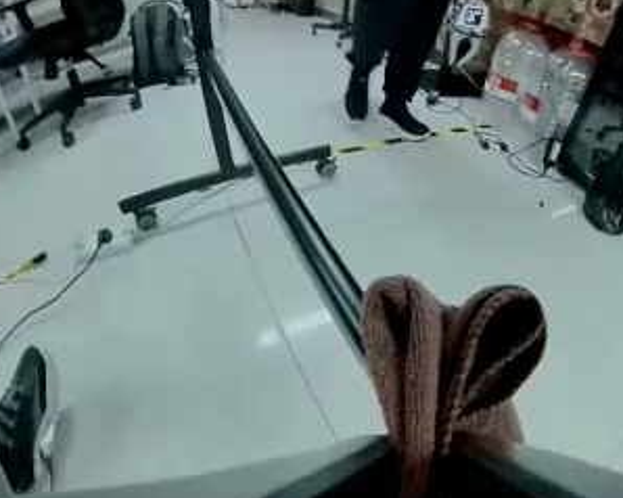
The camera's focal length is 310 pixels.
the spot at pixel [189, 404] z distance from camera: 50.0 centimeters.
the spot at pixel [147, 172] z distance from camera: 102.9 centimeters.
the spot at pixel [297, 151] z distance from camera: 86.1 centimeters.
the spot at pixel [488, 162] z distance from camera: 98.0 centimeters.
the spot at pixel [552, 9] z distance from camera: 78.4 centimeters.
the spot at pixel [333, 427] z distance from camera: 44.6 centimeters.
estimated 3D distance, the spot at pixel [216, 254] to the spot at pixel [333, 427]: 45.6 centimeters.
